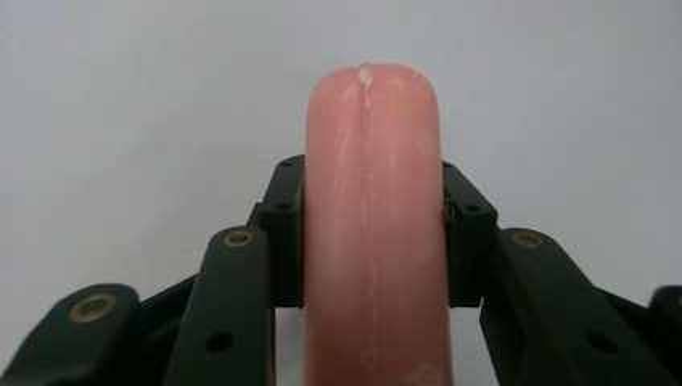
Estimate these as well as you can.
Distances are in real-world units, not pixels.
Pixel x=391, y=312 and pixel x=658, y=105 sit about 7 inches from each other.
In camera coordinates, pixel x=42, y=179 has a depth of 5 inches.
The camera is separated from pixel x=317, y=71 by 6 inches.
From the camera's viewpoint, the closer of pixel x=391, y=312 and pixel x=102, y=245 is pixel x=391, y=312.
